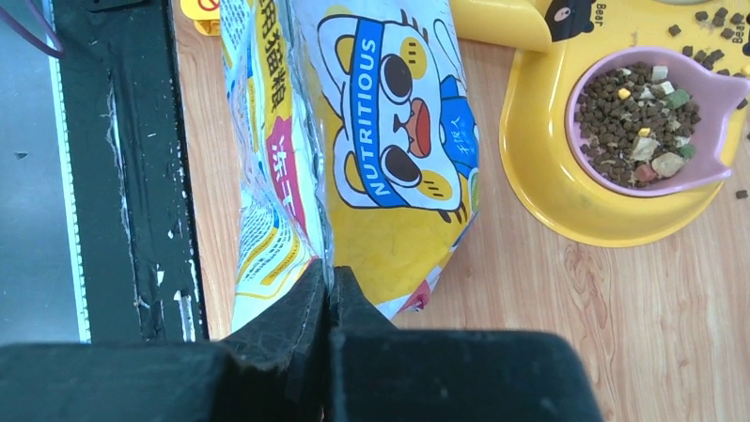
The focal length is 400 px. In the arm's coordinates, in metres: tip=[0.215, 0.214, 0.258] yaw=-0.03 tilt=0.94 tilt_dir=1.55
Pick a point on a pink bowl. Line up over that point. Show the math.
Pink bowl: pixel (718, 91)
Going straight down, the gripper lands at: (349, 257)
Gap right in the picture ~ 0.307 m
Gap up in the picture ~ 0.135 m
Picture right, in the arm's axes = (cos(yaw), sin(yaw)) = (cos(-0.03), sin(-0.03)) = (1.000, -0.030)
Picture up, in the arm's axes = (-sin(yaw), cos(yaw)) = (0.030, 1.000)
Move = gap right * picture right + gap up * picture up = 0.307 * (1.000, -0.030) + 0.135 * (0.030, 1.000) = (0.311, 0.126) m
Goal = tip + move = (0.215, 0.214) + (0.311, 0.126) = (0.526, 0.340) m
Distance to move = sqrt(0.311**2 + 0.126**2) = 0.336 m
Lined up before the move (within 0.02 m)? 0.336 >= 0.02, so no
